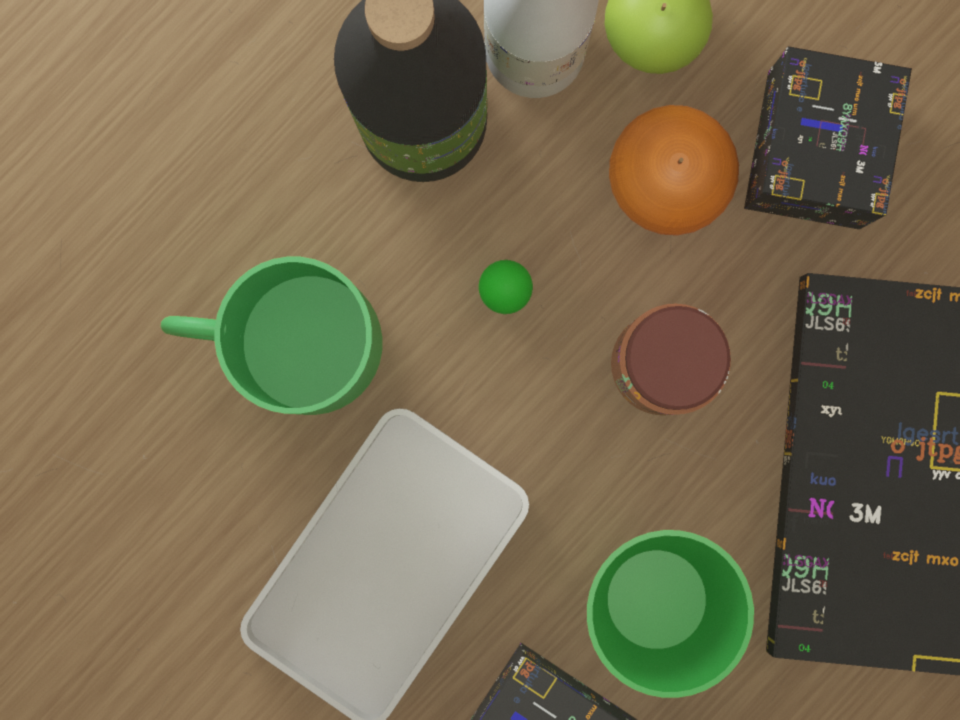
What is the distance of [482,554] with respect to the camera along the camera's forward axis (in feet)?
3.728

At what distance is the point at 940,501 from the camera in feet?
3.636

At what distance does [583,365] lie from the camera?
114.3cm

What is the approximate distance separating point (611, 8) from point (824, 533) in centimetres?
32.4

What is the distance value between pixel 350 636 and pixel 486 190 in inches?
10.81

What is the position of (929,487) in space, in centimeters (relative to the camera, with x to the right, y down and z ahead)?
(25.7, 7.3, 110.9)

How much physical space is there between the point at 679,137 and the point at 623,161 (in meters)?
0.035

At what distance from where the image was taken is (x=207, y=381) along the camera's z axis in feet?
3.753

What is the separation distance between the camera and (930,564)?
110.7cm

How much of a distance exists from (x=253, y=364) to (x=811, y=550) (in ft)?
1.120

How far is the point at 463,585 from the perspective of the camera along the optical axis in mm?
1136

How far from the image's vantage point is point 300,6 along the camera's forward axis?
1151 mm

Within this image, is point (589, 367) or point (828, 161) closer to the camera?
point (828, 161)

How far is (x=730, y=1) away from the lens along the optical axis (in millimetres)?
1150

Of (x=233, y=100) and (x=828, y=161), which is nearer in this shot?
(x=828, y=161)

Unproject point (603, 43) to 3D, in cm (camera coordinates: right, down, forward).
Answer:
(7.3, -18.8, 114.9)
